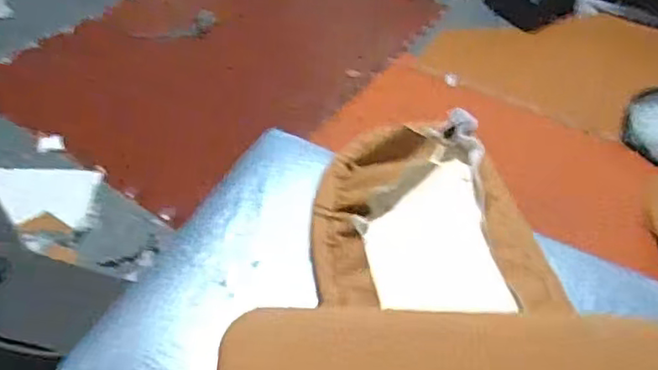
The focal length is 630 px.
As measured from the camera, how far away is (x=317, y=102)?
5.066 ft

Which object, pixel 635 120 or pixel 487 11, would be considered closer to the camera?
pixel 635 120

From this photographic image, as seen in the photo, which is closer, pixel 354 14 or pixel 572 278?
pixel 572 278

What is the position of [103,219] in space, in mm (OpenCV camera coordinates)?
(-377, 56, 1063)

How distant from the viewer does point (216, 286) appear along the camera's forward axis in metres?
0.681

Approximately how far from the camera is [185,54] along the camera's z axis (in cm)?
153.5

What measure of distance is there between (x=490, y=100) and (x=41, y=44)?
3.314ft

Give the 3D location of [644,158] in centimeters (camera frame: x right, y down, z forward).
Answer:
(61.6, -5.2, 121.4)

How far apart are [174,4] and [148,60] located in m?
0.183

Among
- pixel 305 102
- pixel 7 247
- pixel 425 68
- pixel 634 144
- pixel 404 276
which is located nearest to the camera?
pixel 404 276

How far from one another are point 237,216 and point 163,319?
144 millimetres

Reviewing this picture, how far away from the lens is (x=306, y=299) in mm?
665

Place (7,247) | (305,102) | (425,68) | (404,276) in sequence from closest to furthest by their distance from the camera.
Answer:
(404,276), (7,247), (425,68), (305,102)

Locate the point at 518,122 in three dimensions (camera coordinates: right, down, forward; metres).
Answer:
(0.402, -0.133, 1.321)

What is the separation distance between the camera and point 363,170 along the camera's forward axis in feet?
2.479

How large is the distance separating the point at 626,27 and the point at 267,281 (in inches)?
47.29

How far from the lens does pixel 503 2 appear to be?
159.5cm

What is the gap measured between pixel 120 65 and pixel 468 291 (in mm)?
1079

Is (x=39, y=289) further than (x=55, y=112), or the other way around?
(x=55, y=112)

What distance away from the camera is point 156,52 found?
1.501 meters

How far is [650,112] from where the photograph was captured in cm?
123.8

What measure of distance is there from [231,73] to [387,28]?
0.412 metres

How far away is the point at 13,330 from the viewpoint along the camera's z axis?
1.018m
